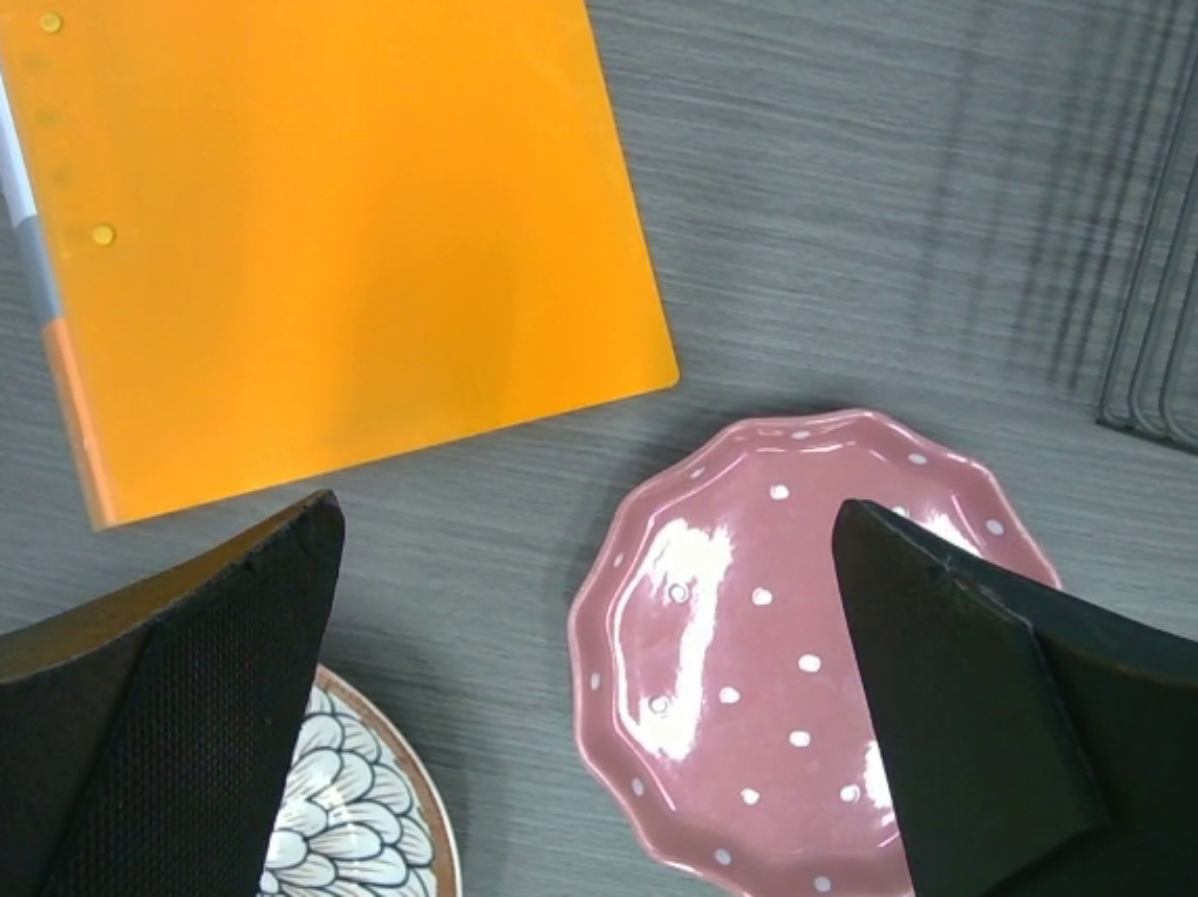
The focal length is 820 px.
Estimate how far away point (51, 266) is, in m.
0.327
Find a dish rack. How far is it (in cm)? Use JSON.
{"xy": [1190, 381], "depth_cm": 33.9}
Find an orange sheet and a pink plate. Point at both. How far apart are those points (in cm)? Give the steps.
Orange sheet: at (323, 151), depth: about 33.2 cm
Pink plate: at (722, 709), depth: about 33.3 cm
Gap across the image: about 27.9 cm
Depth gap = 33.3 - 33.2 = 0.1 cm
Distance = sqrt(gap across the image^2 + depth gap^2) = sqrt(27.9^2 + 0.1^2) = 27.9 cm
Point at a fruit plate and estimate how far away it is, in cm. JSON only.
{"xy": [364, 839], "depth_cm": 33.2}
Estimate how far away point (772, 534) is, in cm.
33.2
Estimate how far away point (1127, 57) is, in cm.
33.8
